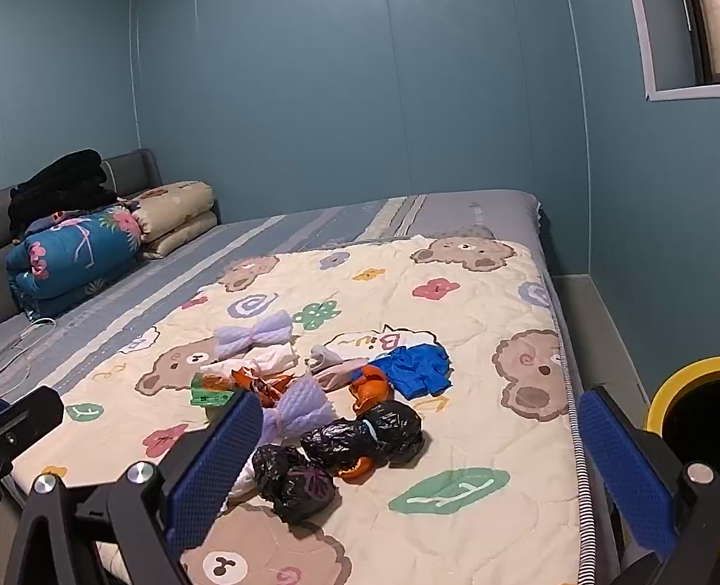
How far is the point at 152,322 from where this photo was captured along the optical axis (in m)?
0.982

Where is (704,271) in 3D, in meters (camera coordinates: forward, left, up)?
(0.562, -0.685, 0.036)

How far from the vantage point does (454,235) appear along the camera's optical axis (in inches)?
37.13

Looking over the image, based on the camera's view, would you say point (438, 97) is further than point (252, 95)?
No

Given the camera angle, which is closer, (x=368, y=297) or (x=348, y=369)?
(x=348, y=369)

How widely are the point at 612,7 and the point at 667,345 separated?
105.4cm

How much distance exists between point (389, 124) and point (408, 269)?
1.220 m

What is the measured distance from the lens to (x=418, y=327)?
0.606 meters

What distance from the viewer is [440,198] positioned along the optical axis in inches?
66.98

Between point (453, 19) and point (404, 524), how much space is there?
6.197 feet

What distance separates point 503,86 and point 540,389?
1583mm

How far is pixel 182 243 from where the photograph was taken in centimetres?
192.4

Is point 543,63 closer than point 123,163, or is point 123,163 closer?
point 543,63

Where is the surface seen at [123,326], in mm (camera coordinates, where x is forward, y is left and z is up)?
(1004, 706, -104)

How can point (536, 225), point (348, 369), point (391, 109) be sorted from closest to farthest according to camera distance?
point (348, 369) < point (536, 225) < point (391, 109)

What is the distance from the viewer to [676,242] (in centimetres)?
69.8

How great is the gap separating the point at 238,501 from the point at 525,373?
1.160 ft

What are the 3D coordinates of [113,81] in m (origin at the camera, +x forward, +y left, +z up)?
(2.008, 1.769, 1.379)

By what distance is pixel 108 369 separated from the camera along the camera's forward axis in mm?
668

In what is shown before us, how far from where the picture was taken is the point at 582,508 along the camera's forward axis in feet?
0.785

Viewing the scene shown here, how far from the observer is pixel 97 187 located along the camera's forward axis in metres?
1.491

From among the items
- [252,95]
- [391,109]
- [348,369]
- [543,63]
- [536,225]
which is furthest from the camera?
[252,95]

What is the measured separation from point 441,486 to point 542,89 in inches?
68.24
